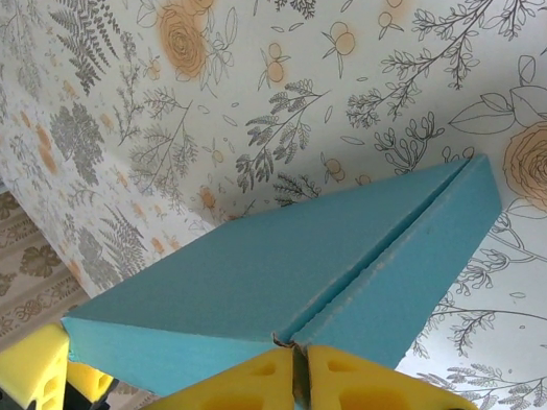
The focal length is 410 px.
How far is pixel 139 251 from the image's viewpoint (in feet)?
1.592

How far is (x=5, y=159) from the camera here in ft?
2.223

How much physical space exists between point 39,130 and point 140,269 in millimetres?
209

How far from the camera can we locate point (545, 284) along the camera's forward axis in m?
0.176

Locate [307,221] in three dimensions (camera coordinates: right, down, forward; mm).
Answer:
(16, 8, 195)

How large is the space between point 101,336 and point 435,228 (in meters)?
0.153

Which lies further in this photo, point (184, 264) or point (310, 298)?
point (184, 264)

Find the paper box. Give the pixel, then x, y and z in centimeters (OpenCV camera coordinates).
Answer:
(263, 274), at (-0.3, 2.5, 14.4)

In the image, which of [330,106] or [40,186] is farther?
[40,186]

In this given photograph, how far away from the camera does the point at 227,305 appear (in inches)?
5.20

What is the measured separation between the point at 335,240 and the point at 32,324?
31.66 inches

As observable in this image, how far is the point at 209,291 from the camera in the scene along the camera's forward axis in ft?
0.511

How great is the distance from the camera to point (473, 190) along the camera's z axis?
0.156m

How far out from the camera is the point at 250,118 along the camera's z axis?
25.3cm

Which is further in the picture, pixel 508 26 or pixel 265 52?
pixel 265 52

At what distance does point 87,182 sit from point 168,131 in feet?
0.705

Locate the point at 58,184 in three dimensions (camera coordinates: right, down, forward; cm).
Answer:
(-28.6, -2.8, 56.0)

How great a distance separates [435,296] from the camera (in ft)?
0.432
